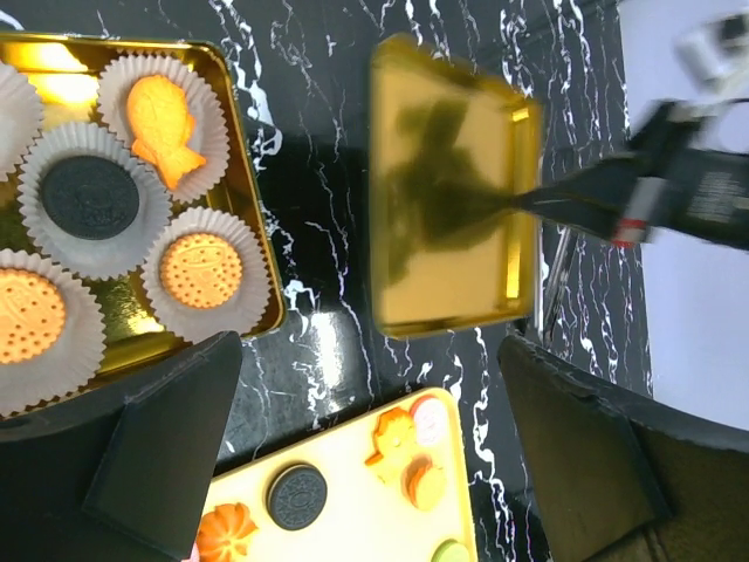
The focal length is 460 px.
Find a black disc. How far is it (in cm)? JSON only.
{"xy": [89, 198], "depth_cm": 24.6}
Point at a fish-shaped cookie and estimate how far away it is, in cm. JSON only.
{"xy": [162, 123], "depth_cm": 26.5}
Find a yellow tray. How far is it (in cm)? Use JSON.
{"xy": [368, 521], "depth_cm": 37.8}
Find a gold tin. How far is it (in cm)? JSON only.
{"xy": [451, 260], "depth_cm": 32.5}
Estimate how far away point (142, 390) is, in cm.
8.9
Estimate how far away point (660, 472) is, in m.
0.07
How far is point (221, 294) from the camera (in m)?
0.29
